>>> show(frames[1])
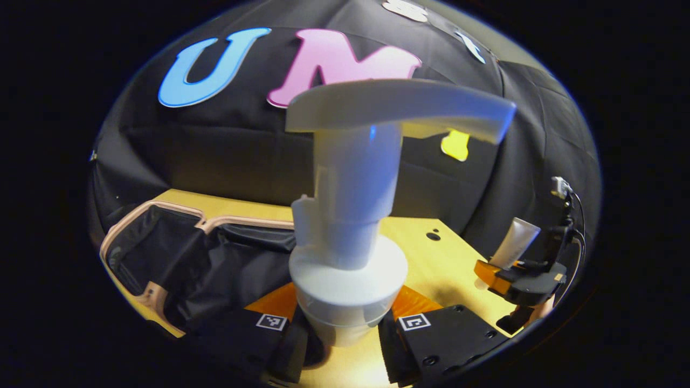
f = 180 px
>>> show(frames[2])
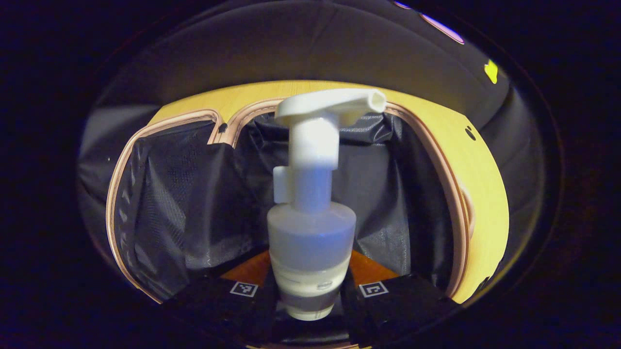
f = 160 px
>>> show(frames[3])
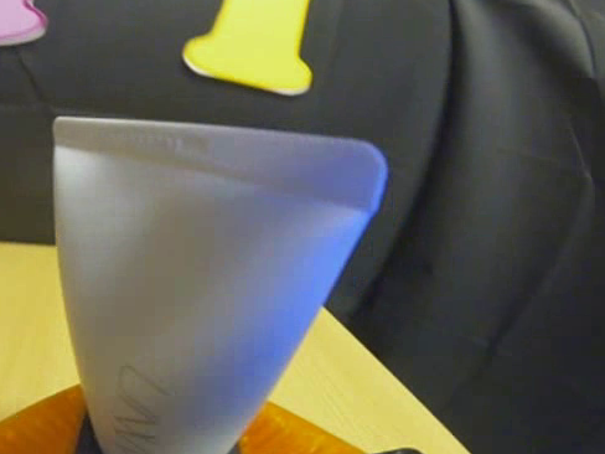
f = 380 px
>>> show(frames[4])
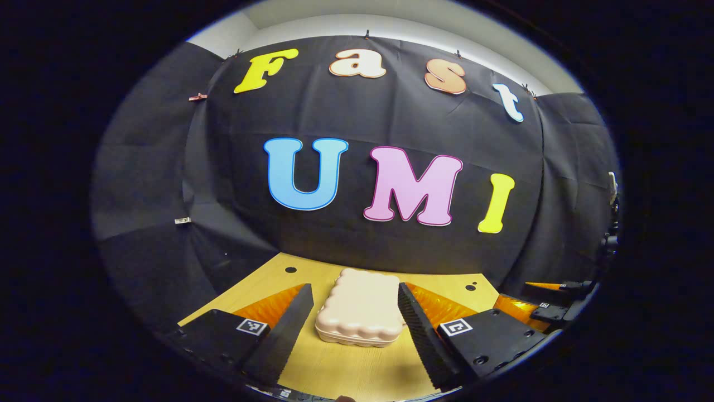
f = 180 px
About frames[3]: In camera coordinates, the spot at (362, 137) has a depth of 0.558 meters.
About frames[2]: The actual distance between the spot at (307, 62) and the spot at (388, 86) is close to 0.219 meters.
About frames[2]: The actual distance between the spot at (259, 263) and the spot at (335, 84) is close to 0.396 meters.
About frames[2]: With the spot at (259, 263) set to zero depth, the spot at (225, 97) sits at 0.180 meters.
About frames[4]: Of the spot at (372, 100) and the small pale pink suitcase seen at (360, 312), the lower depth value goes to the small pale pink suitcase seen at (360, 312).
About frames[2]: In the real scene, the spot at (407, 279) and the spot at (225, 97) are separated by 0.438 meters, point to point.
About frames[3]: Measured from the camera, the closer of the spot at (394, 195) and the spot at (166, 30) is the spot at (166, 30).
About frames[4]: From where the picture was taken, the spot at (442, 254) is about 0.737 meters away.
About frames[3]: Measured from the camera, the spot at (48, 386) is 0.179 meters away.
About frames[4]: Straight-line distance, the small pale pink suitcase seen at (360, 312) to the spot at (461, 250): 0.584 meters.
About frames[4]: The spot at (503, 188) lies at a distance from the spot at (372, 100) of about 0.713 meters.
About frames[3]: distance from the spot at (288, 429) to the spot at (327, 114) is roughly 0.476 meters
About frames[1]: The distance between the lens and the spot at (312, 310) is 0.067 meters.
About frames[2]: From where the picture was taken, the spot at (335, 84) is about 0.306 meters away.
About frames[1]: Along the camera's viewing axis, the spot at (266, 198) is 0.496 meters out.
